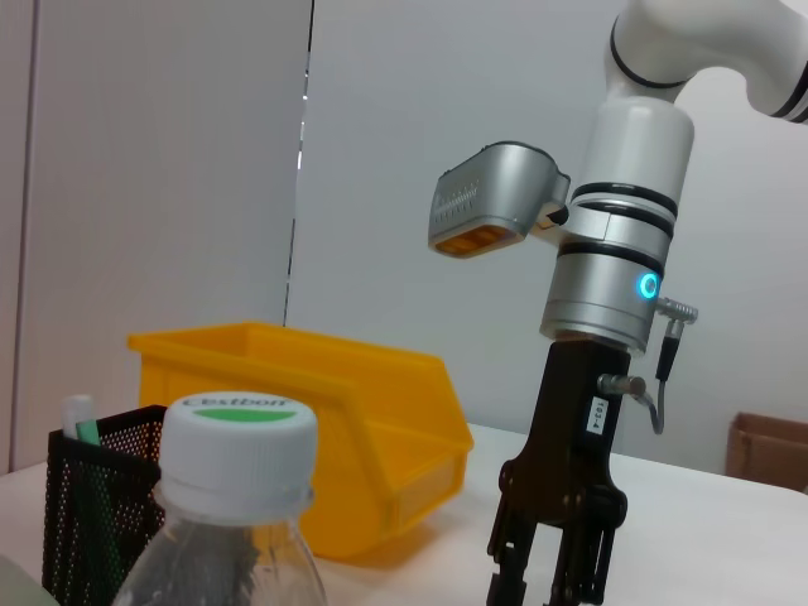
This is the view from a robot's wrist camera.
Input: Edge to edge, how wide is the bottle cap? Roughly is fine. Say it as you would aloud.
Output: thirty-one millimetres
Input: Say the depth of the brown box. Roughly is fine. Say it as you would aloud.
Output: two thousand one hundred fifteen millimetres
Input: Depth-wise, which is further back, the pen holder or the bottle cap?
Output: the pen holder
